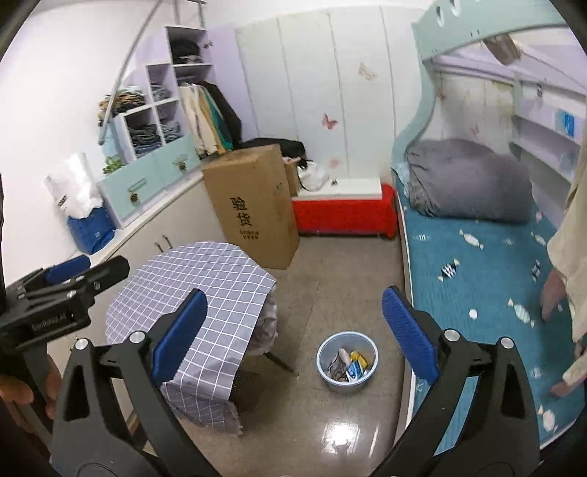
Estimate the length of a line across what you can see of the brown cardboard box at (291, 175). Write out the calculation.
Actual size ≈ 28.7 cm
Endpoints: (291, 159), (293, 196)
Apparent size = √((293 − 291)² + (196 − 159)²) = 37 px
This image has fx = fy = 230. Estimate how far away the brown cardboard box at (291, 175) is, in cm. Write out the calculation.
Distance = focal length × actual size ÷ apparent size = 230 × 28.7 ÷ 37 = 178.4 cm
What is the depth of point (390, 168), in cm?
171.1
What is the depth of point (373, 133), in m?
1.593
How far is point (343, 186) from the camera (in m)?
1.765
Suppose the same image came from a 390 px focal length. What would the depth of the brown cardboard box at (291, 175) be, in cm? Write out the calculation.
Distance = focal length × actual size ÷ apparent size = 390 × 28.7 ÷ 37 = 302.5 cm
